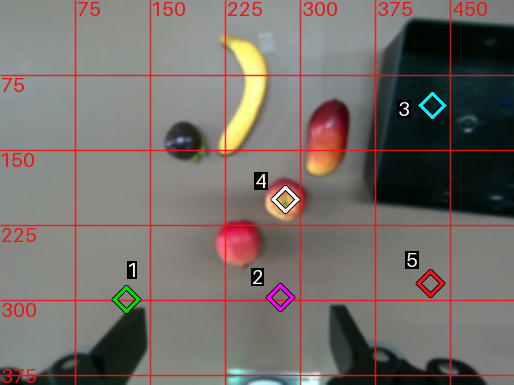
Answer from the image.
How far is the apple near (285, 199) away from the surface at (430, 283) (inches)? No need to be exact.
13
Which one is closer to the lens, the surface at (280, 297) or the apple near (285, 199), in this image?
apple near (285, 199)
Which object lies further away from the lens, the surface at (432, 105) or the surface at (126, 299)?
surface at (126, 299)
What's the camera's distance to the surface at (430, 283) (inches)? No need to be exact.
23
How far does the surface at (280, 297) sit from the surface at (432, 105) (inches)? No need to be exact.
17
